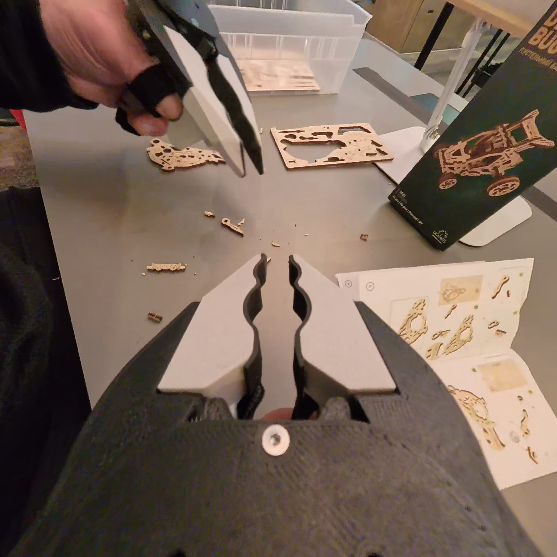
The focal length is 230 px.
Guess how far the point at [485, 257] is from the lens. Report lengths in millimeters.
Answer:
280
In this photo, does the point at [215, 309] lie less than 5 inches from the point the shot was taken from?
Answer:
yep
